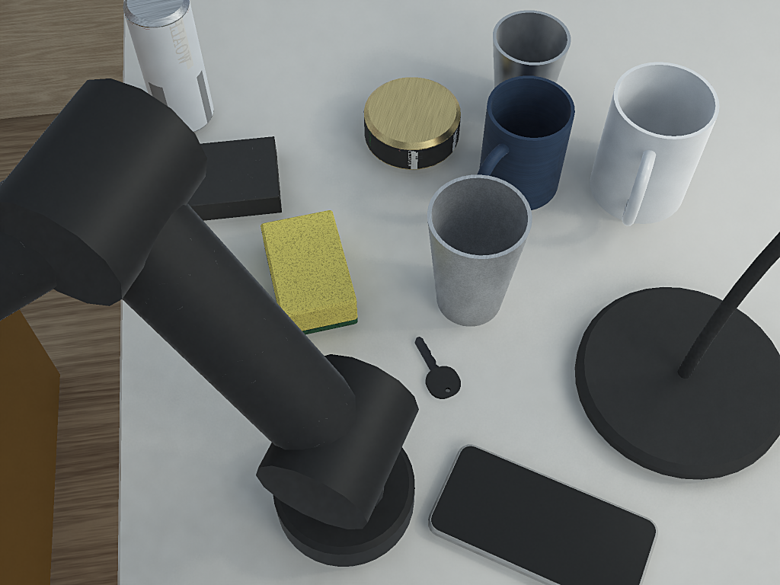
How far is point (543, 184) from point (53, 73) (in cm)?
142.9

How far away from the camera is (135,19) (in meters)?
0.77

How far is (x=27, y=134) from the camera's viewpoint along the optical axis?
6.573 feet

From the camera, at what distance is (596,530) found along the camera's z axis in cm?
67.3

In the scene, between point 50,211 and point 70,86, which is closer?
point 50,211

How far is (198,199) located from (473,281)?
0.26 meters

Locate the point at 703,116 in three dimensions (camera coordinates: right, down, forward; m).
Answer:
(0.252, -0.142, 0.779)

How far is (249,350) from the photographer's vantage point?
0.51m

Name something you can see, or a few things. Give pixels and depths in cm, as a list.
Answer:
- mug (529, 118): 82.8 cm
- sponge (310, 272): 75.6 cm

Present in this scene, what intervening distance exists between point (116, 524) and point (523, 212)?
3.620ft

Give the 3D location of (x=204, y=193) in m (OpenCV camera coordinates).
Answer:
(-0.155, -0.083, 0.812)

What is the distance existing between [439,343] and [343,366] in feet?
0.59

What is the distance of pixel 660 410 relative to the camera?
71.1 cm

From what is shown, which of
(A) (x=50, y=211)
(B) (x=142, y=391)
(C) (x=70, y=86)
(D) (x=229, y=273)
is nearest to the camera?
(A) (x=50, y=211)

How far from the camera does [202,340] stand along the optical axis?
0.50 m

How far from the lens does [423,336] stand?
765 millimetres

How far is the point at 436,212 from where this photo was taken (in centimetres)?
71.0

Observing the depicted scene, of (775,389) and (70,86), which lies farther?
(70,86)
